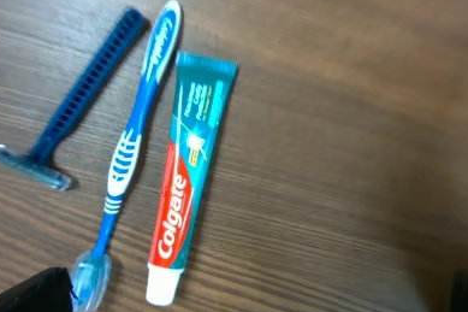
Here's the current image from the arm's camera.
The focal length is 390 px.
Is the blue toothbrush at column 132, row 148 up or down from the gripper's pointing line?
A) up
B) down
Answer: B
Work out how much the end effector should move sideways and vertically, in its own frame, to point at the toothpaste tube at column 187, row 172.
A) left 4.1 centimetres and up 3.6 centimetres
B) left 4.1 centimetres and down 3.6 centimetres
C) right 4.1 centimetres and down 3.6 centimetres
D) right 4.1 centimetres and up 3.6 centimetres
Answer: B
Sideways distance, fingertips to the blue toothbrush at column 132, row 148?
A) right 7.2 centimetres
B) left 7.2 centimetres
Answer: B
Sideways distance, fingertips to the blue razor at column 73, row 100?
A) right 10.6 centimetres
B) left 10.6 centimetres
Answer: B
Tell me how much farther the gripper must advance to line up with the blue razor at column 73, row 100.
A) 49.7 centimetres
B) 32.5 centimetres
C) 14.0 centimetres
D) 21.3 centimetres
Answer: C
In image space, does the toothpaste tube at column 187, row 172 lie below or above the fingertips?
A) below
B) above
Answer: B
